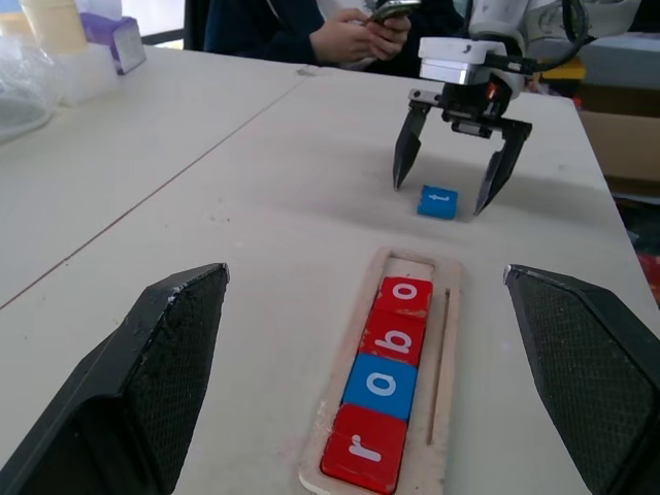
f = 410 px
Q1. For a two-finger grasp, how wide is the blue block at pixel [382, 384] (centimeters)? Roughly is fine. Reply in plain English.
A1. The true width of the blue block at pixel [382, 384] is 3 centimetres.

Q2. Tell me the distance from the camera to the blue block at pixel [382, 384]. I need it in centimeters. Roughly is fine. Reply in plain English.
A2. From the lens, the blue block at pixel [382, 384] is about 20 centimetres away.

